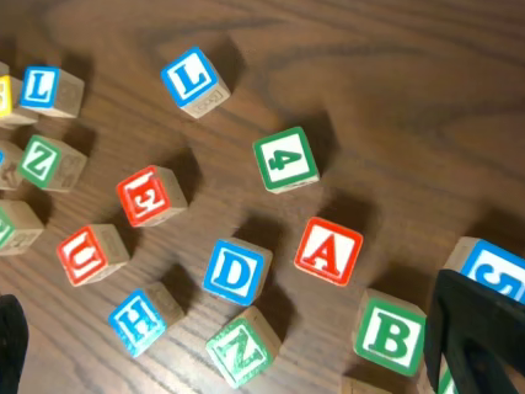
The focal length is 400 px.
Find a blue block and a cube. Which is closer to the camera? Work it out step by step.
Blue block: pixel (493, 266), depth ≈ 19.1 cm
Cube: pixel (245, 345), depth ≈ 22.2 cm
Comparison: 19.1 < 22.2
Closer: blue block
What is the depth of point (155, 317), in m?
0.24
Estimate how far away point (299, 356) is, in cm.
24.2
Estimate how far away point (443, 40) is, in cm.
23.8
